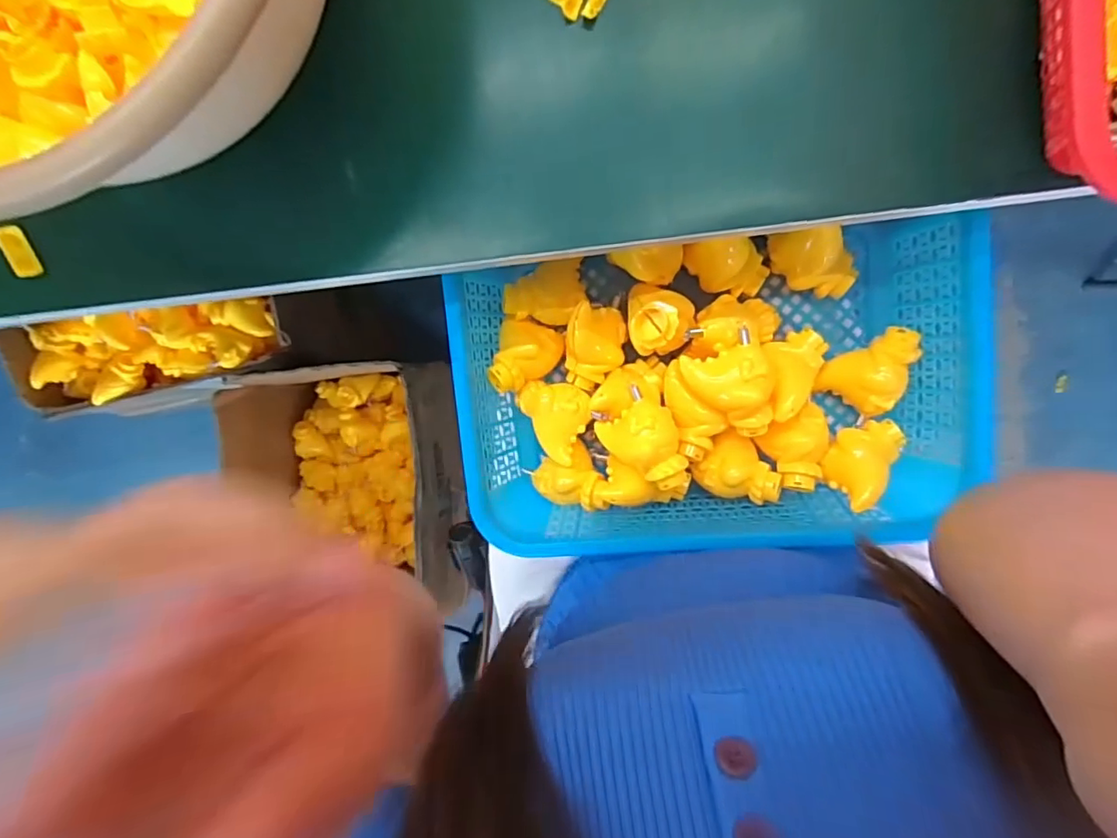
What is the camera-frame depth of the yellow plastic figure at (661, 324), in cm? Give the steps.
Edge pixels: (648, 284), (648, 356)
Real span across the view: about 5.3 cm
Span in the image = 356 - 284 = 72 px
Focal length: about 550 px
Depth = focal length * real span / span in the image = 550 * 5.3 / 72 = 40.5 cm
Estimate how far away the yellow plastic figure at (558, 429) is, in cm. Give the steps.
Edge pixels: (564, 382), (564, 465)
Real span across the view: about 6.5 cm
Span in the image = 465 - 382 = 83 px
Depth = focal length * real span / span in the image = 550 * 6.5 / 83 = 43.1 cm
